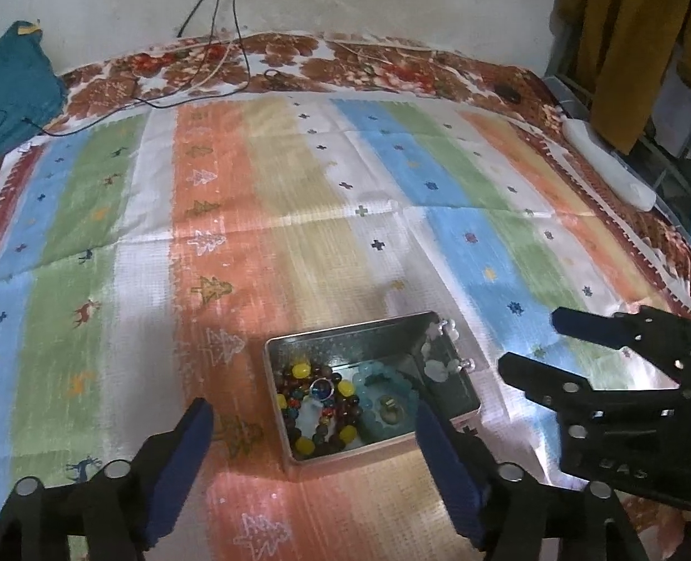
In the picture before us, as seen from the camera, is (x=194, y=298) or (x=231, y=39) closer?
(x=194, y=298)

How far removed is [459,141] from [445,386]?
0.572 meters

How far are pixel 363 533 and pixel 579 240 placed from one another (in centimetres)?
59.9

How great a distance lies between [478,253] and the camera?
427 millimetres

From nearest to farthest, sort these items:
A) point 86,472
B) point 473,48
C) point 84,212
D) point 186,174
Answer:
1. point 86,472
2. point 84,212
3. point 186,174
4. point 473,48

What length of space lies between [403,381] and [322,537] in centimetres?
14.9

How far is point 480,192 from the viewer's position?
0.529 meters

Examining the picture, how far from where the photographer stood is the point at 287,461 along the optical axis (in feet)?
0.596

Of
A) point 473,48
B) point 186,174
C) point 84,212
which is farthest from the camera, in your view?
point 473,48

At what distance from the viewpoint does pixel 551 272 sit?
1.459 feet

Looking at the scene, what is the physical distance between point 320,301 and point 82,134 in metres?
0.602

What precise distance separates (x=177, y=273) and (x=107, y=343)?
103 mm

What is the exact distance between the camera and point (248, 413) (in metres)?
0.246

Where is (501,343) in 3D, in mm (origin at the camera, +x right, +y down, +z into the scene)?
(169, 63, 337)

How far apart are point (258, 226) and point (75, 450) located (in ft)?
0.994

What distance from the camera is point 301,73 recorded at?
731mm

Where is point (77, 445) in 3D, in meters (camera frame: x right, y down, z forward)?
(-0.217, 0.129, 0.189)

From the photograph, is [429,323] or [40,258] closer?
[429,323]

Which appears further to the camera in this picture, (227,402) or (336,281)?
(336,281)

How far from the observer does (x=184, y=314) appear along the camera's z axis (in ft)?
0.961

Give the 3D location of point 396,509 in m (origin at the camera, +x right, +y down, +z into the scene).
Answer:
(0.043, 0.168, 0.211)

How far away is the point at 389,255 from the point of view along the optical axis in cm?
39.1

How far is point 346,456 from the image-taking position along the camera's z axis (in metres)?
0.186
